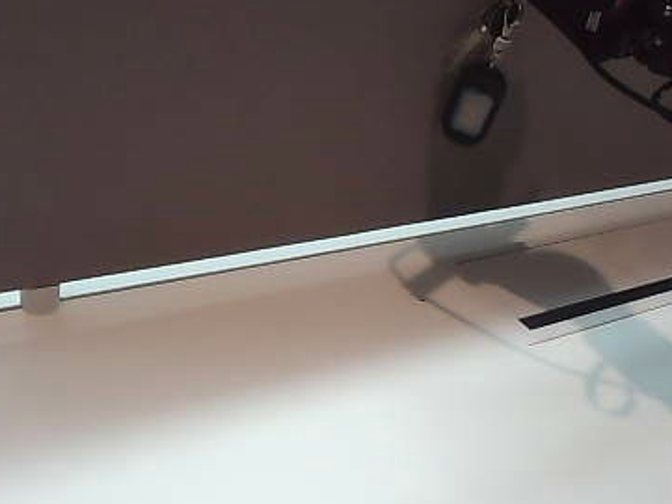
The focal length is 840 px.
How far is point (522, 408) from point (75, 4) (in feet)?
1.165

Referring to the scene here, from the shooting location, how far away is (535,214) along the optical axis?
2.600ft

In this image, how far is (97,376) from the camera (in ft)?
1.624

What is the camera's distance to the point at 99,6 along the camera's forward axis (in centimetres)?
44.7

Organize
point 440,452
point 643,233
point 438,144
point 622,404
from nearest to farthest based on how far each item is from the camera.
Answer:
point 440,452, point 622,404, point 438,144, point 643,233

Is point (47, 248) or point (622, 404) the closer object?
point (47, 248)

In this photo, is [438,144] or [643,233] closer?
[438,144]

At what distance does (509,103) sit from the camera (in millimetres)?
661

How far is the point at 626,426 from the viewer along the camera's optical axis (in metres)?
0.550

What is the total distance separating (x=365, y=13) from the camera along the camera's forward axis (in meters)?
0.542

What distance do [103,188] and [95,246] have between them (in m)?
0.040

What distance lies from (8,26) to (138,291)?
0.661 feet

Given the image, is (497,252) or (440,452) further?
(497,252)

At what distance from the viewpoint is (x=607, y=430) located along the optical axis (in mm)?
542

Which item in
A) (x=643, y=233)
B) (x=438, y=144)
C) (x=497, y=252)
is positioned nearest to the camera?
(x=438, y=144)

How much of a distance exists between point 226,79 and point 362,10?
0.098 metres

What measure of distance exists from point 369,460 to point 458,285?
21.7 centimetres

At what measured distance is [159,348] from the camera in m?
0.527

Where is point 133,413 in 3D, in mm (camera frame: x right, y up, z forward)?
(-115, -92, 475)

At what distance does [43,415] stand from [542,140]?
17.83 inches

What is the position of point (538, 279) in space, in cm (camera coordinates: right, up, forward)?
(16.7, -2.3, 69.2)

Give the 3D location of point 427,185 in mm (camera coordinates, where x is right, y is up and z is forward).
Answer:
(71, 52, 661)

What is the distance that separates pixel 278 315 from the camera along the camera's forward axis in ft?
1.911
